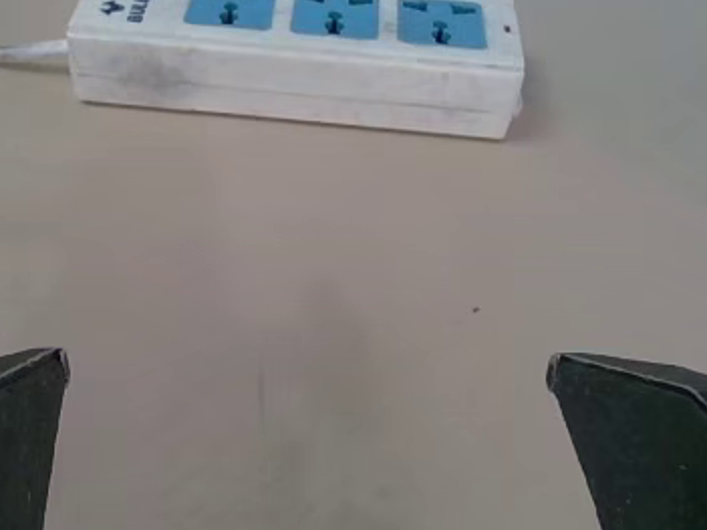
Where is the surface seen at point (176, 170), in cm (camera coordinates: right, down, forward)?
(-7.1, -3.8, 31.5)

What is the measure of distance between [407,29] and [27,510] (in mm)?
276

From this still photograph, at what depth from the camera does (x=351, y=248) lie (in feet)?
0.98

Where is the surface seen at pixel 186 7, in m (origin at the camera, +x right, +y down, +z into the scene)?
(-0.068, -0.104, 0.318)

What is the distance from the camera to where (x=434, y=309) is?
0.28 metres

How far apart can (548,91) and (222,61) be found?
0.505 ft

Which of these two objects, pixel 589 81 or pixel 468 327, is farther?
pixel 589 81

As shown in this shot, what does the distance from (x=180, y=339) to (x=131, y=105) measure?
129 mm

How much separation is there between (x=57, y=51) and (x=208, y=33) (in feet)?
0.25

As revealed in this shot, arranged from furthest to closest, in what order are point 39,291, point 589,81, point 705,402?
1. point 589,81
2. point 39,291
3. point 705,402

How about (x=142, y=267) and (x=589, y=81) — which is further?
(x=589, y=81)

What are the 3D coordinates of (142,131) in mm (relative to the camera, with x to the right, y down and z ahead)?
(-89, -56, 327)

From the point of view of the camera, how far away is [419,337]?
10.75 inches

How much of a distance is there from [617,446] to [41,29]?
339 millimetres

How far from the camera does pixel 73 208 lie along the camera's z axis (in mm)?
292

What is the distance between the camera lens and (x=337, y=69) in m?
0.31

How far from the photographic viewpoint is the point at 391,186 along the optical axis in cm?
32.5

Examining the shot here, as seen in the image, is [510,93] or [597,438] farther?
[510,93]

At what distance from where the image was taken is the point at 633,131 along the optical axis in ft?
1.20

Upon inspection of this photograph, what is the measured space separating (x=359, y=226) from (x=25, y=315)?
0.13 m

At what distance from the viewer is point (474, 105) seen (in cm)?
33.1

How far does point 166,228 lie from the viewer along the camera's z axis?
0.956 feet

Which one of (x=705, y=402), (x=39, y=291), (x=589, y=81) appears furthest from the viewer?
(x=589, y=81)
